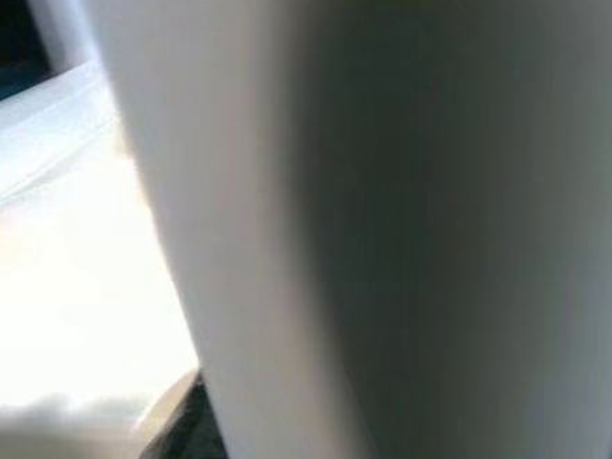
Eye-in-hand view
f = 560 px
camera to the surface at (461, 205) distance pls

It's 1.9 inches away.

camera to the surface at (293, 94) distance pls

It's 1.9 inches away.

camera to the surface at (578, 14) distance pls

It's 1.8 inches away.

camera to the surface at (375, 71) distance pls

It's 1.8 inches away.

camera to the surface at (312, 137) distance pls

It's 1.9 inches away.

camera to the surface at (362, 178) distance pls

It's 1.9 inches away.

